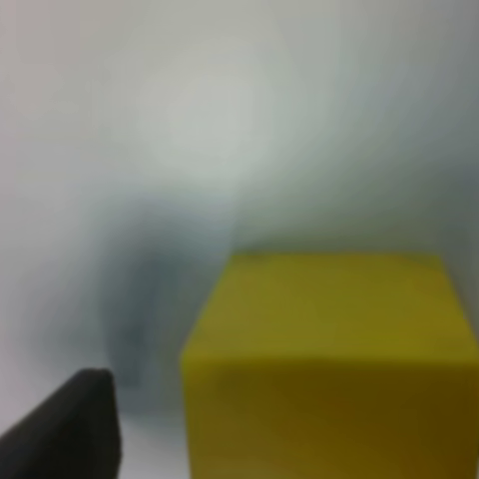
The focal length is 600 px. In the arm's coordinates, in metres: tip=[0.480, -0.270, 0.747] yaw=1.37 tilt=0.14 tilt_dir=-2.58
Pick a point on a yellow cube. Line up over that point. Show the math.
Yellow cube: at (331, 360)
Where the gripper would land: (292, 397)
Gap right in the picture ≈ 0.007 m
Gap up in the picture ≈ 0.022 m
Picture right, in the arm's axes = (cos(yaw), sin(yaw)) = (cos(1.37), sin(1.37)) = (0.199, 0.980)
Picture up, in the arm's axes = (-sin(yaw), cos(yaw)) = (-0.980, 0.199)
Move = gap right × picture right + gap up × picture up = 0.007 × (0.199, 0.980) + 0.022 × (-0.980, 0.199) = (-0.020, 0.011) m
Goal = tip + move = (0.480, -0.270) + (-0.020, 0.011) = (0.460, -0.259) m
Distance to move = √((-0.020)² + 0.011²) = 0.023 m
Lined up to begin with (within 0.02 m)? 0.023 ≥ 0.02, so no
